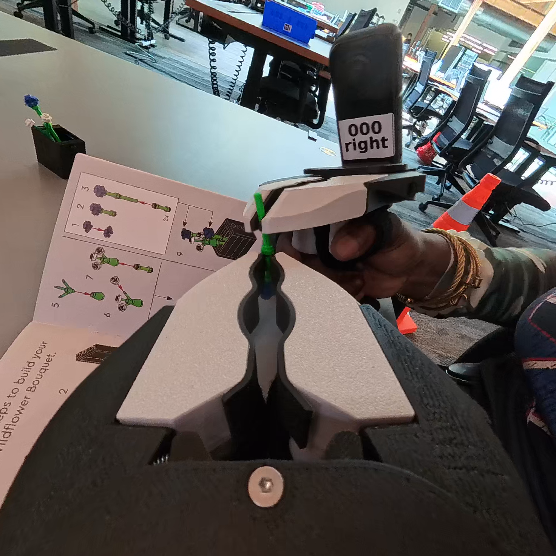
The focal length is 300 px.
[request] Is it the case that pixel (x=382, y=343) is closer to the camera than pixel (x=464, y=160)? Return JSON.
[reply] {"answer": true}
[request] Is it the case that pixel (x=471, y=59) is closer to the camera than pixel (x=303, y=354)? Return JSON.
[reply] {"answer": false}
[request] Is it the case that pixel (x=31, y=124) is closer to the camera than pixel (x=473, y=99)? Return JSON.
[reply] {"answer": true}
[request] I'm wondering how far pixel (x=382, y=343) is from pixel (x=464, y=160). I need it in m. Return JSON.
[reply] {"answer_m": 2.97}
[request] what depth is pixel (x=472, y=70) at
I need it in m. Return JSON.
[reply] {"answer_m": 2.63}
